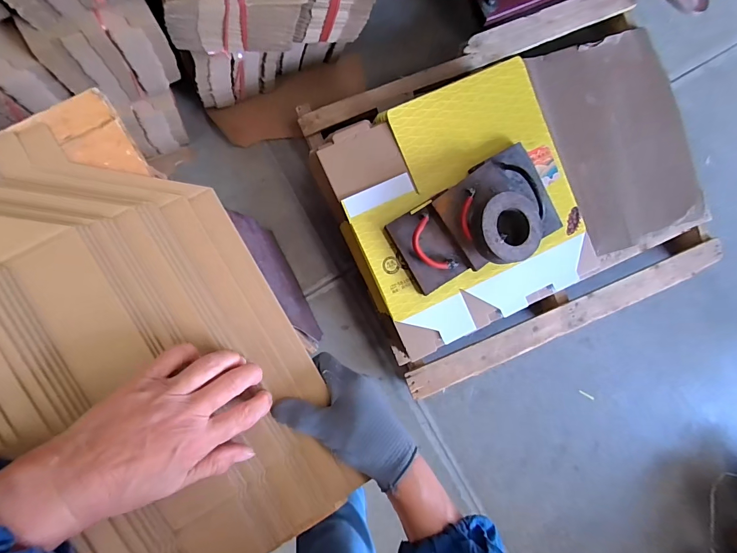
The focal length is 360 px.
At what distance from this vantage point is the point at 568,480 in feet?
4.13

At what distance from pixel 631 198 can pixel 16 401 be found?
135.7cm

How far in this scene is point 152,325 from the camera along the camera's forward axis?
301 millimetres

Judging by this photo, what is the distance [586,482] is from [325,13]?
1619mm

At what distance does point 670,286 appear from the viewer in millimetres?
1150

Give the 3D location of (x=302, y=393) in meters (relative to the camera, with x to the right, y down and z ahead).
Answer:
(-0.063, 0.110, 0.340)

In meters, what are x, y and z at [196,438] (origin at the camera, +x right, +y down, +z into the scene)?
(-0.124, 0.117, 0.260)

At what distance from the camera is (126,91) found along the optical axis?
77.5 cm

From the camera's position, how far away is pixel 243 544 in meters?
0.31

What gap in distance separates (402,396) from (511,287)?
0.47 meters

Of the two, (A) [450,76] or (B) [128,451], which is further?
(A) [450,76]

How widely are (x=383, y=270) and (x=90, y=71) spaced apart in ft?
2.31

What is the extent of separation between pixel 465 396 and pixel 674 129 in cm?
96.1

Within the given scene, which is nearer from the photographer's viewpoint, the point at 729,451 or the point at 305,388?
the point at 305,388

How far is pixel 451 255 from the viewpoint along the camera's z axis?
882mm

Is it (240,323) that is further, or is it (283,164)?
(283,164)

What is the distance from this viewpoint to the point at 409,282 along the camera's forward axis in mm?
901

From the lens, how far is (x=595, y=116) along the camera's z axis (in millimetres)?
1047

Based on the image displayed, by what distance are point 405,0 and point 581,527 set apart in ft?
6.08

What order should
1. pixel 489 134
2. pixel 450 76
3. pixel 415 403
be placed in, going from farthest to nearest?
pixel 415 403, pixel 450 76, pixel 489 134

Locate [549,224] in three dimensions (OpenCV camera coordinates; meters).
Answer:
(0.436, -0.125, 0.869)

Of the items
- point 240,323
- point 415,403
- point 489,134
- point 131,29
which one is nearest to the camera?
point 240,323

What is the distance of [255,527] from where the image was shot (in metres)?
0.31
